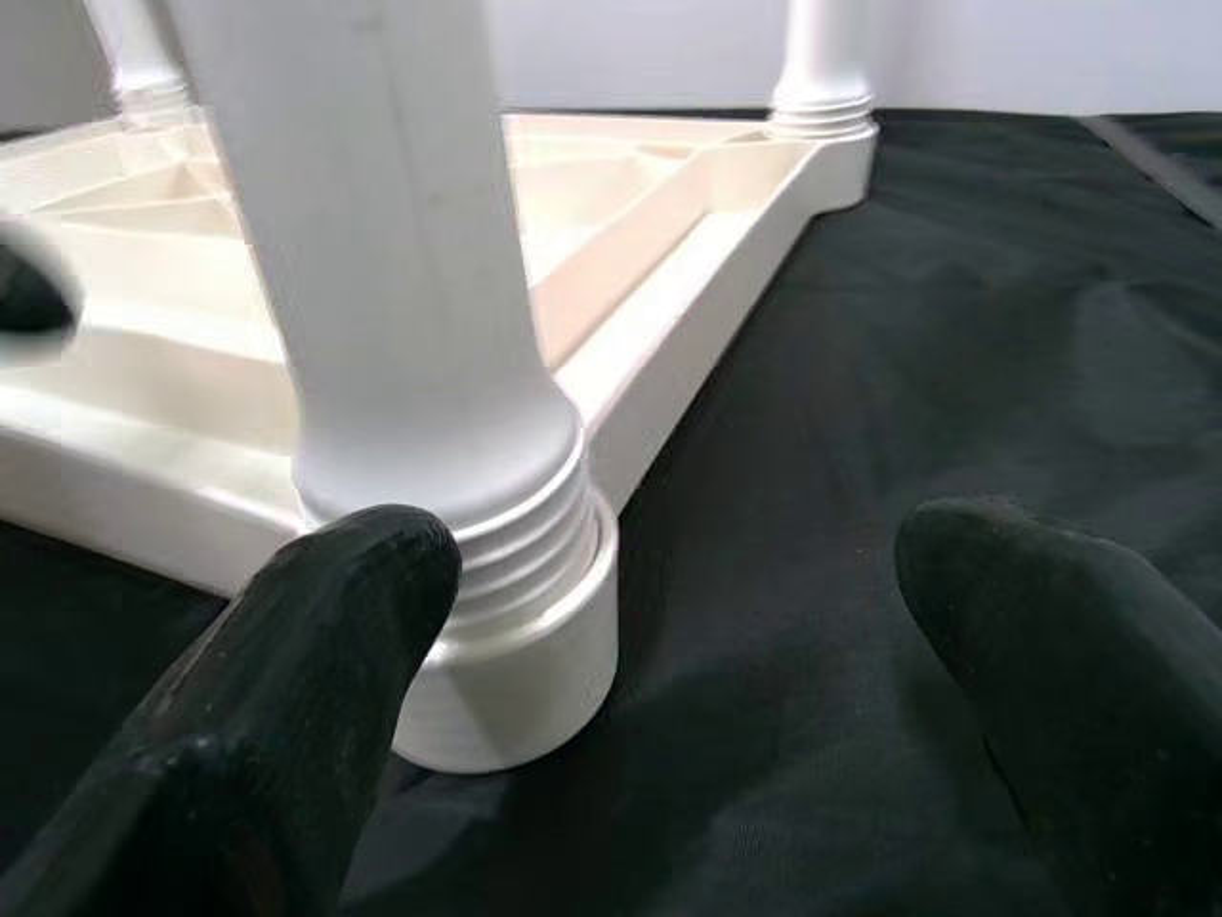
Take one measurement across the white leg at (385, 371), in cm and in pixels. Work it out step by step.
Real size ≈ 3.2 cm
Opposite edges: (299, 394), (533, 333)
Size in the image = √((533 - 299)² + (394 - 333)²) = 242 px
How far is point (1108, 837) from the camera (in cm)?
6.4
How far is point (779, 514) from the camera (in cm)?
18.8
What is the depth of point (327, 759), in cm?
6.4
